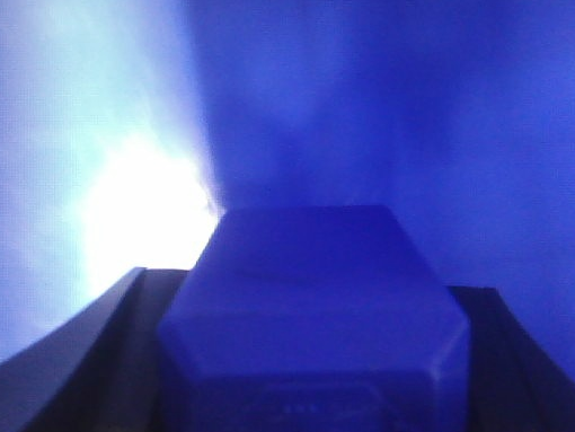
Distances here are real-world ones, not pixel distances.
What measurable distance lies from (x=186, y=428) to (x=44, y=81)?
0.404ft

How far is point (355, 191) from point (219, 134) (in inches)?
1.71

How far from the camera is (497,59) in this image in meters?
0.156

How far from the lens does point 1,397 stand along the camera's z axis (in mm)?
72

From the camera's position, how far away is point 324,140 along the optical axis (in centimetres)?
16.1

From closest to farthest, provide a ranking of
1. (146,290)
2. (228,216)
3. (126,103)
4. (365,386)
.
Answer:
(365,386) < (146,290) < (228,216) < (126,103)

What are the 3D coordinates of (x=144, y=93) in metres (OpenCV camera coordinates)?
(-0.041, -0.036, 0.164)

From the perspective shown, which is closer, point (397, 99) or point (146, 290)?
point (146, 290)

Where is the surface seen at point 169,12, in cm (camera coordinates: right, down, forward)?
(-3.4, -5.8, 16.0)

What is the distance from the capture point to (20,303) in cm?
16.9

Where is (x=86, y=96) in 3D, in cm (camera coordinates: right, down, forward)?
(-5.8, -3.5, 16.3)

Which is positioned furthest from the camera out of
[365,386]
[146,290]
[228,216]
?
[228,216]

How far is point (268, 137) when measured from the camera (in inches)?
6.41

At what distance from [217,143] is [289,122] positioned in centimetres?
2.2

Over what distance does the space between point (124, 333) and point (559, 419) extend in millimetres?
67

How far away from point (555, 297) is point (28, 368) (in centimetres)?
13.6

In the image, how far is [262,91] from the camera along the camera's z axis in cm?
16.1

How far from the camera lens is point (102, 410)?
7.9cm

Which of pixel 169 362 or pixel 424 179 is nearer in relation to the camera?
pixel 169 362

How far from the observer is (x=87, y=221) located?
6.64 inches

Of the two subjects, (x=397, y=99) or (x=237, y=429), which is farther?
(x=397, y=99)

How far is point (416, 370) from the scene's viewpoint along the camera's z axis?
0.071m
